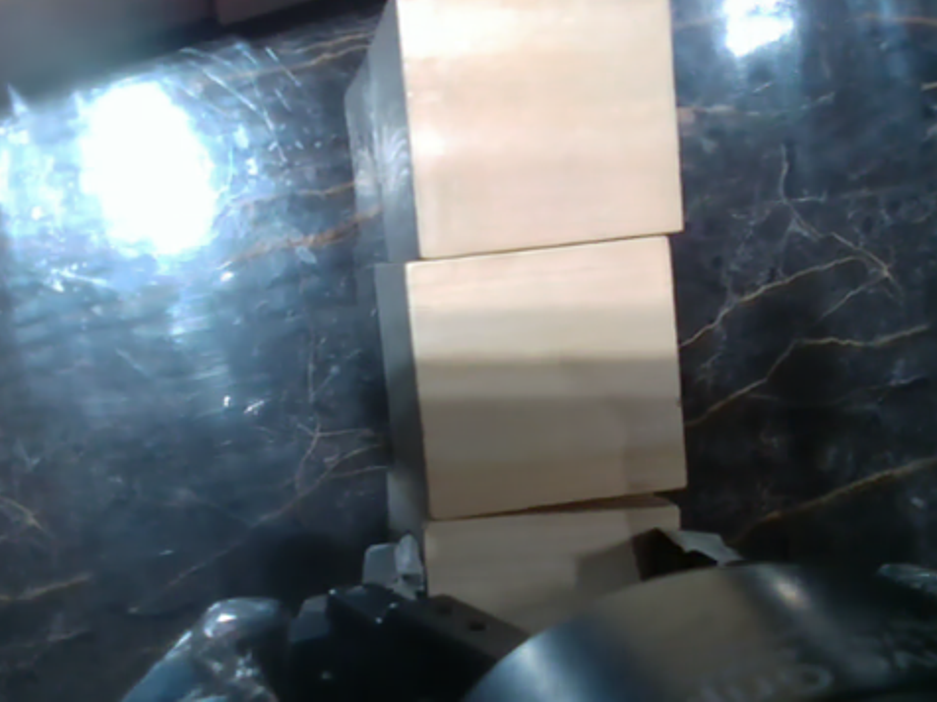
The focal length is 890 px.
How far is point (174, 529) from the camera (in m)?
0.25
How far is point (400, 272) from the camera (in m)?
0.20
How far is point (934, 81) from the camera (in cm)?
26.6
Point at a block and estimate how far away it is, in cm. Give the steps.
Pixel: (530, 335)
Endpoints: (518, 253), (545, 503)
Size in the image = sqrt((545 - 518)^2 + (503 - 253)^2) = 251 px
Physical size ≈ 5.7 cm
Distance = focal length * physical size / size in the image = 890 * 5.7 / 251 = 20.2 cm
